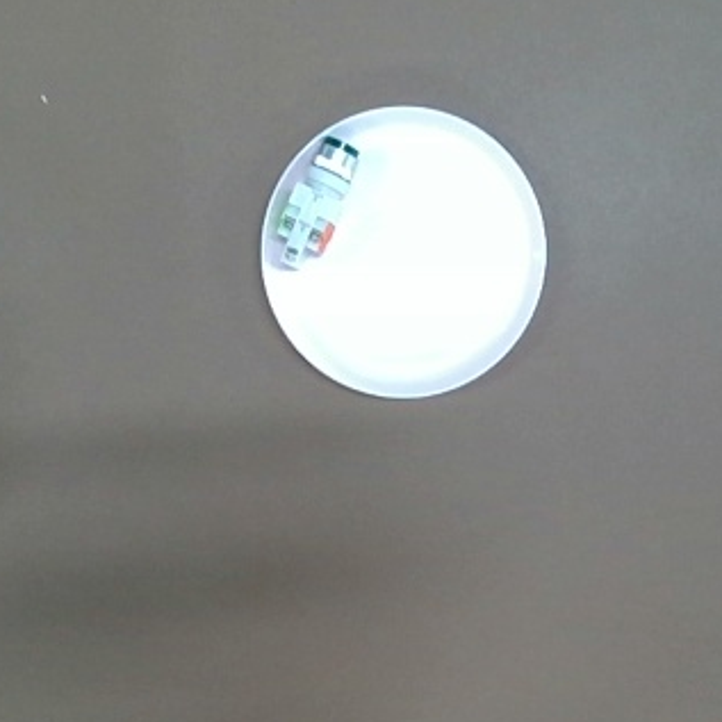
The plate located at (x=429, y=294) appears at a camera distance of 58.9 cm.
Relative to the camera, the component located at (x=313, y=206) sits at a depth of 54.4 cm.
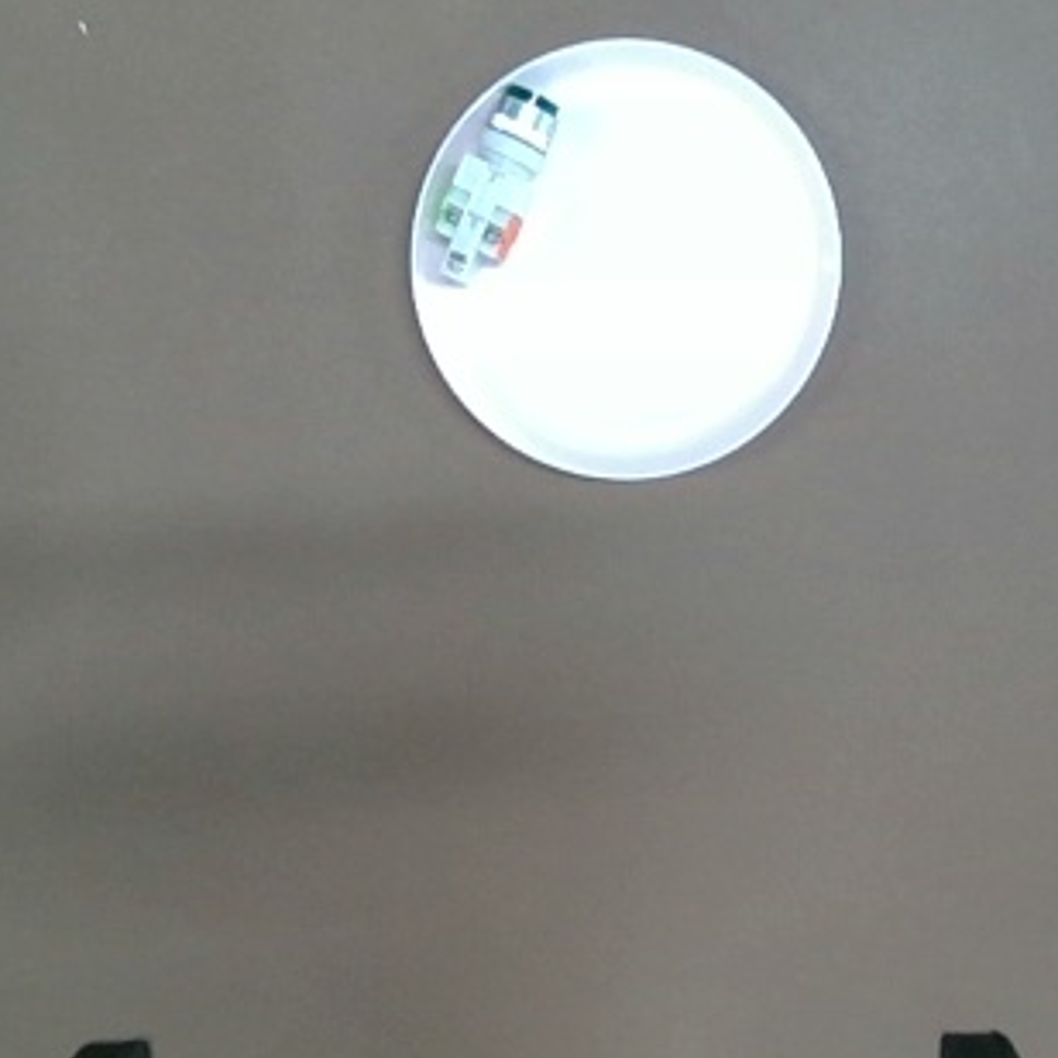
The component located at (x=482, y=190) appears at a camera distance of 54.3 cm.
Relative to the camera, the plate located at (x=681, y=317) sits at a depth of 58.7 cm.
